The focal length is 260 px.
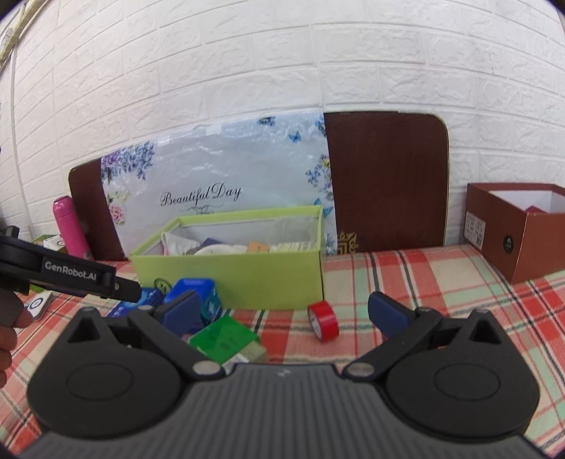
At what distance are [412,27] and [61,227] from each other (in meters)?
0.873

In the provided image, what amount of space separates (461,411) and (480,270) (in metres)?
0.394

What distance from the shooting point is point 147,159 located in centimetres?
45.6

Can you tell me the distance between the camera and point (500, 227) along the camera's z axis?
11.67 inches

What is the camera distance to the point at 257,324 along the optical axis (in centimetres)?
31.9

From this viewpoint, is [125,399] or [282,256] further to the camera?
[282,256]

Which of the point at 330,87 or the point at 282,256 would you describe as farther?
the point at 330,87

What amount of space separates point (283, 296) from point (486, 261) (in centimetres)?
33.7

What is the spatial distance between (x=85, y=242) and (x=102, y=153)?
0.772ft

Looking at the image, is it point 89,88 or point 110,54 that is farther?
point 89,88

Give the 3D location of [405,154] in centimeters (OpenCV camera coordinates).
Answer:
(20.4, -12.3, 39.0)

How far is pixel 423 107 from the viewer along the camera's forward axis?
37.5cm

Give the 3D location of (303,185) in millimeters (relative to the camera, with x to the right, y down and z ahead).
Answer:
(34, -72, 433)

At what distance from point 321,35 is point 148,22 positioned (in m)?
0.366

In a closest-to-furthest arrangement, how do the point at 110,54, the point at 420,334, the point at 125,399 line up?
the point at 125,399, the point at 420,334, the point at 110,54

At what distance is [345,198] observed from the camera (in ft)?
1.423

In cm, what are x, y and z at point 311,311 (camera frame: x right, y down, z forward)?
(3.2, 9.2, 27.7)

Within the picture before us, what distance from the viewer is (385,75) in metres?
0.367

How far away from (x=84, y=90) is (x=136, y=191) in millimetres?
325

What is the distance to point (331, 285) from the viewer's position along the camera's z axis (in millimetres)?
377

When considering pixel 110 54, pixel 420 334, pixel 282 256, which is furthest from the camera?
pixel 110 54

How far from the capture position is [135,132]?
46.6 centimetres

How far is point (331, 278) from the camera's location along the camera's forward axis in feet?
1.283
